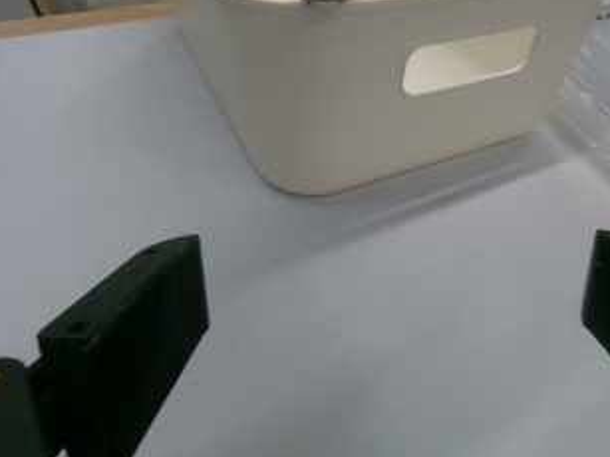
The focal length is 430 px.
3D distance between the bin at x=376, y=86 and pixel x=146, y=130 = 151 mm
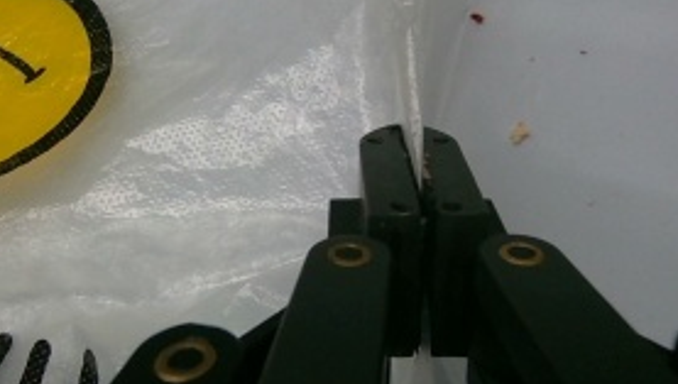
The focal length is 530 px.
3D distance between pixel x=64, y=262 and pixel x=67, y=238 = 9 mm
